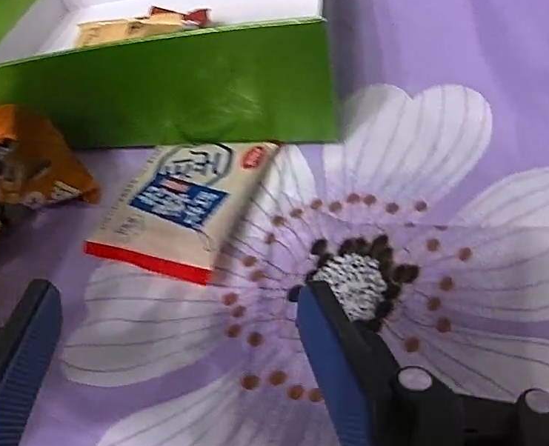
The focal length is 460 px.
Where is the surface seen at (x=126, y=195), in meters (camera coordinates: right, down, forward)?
(-0.073, -0.013, 0.217)

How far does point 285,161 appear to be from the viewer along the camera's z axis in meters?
0.23

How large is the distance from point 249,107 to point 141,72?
54mm

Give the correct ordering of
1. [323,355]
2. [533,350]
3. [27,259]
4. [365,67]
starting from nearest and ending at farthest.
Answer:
[323,355] → [533,350] → [27,259] → [365,67]

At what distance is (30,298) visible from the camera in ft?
0.32

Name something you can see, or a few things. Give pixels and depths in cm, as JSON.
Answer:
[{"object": "white-and-blue packet", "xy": [182, 207], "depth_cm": 20.5}]

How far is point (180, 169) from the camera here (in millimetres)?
224

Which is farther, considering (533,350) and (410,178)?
(410,178)

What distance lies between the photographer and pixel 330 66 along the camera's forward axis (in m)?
0.19

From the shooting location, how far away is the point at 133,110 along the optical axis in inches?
8.76

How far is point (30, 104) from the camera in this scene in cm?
22.4

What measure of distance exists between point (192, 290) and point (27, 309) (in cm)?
10.6

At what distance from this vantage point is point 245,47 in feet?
0.60

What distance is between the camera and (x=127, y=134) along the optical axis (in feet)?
0.78

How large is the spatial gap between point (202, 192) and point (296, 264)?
5.5cm

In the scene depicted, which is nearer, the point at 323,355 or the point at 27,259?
the point at 323,355

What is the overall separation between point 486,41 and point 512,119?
71 mm

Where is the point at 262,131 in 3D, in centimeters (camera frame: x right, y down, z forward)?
(-0.6, -4.6, 22.7)
